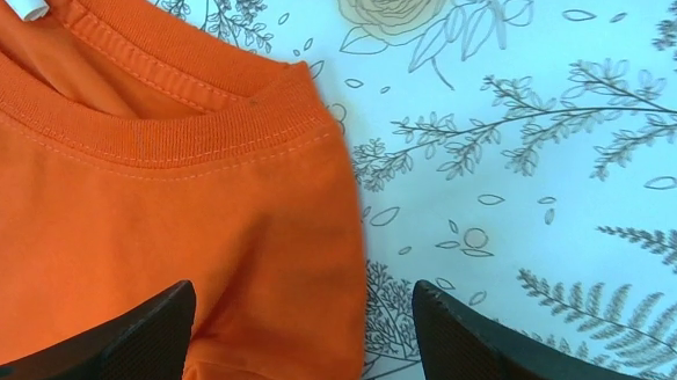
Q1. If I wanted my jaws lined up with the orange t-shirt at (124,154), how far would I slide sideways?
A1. left: 6.6 cm

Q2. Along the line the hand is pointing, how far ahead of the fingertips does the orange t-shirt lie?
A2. around 4.8 cm

